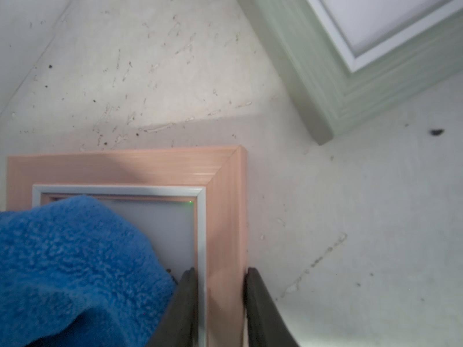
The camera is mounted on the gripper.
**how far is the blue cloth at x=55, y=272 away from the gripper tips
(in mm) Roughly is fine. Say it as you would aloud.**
Seventy millimetres

